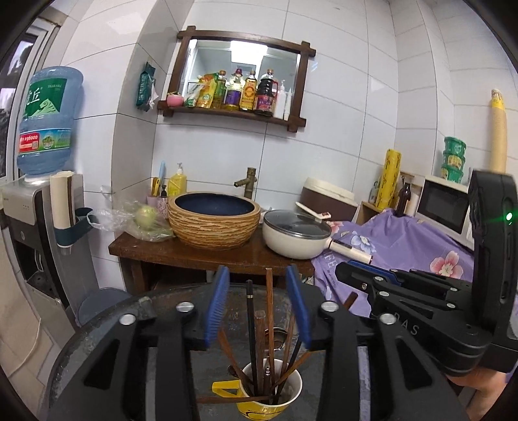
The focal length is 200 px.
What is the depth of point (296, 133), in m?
1.008
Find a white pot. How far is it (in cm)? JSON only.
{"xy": [296, 236], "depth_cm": 68.8}
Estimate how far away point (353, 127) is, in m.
1.023
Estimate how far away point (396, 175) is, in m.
0.939
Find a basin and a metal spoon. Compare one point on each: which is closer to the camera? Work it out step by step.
Basin: pixel (214, 220), depth ≈ 64.7 cm
Metal spoon: pixel (279, 337), depth ≈ 23.3 cm
Compare the depths: 23.3 < 64.7
Answer: metal spoon
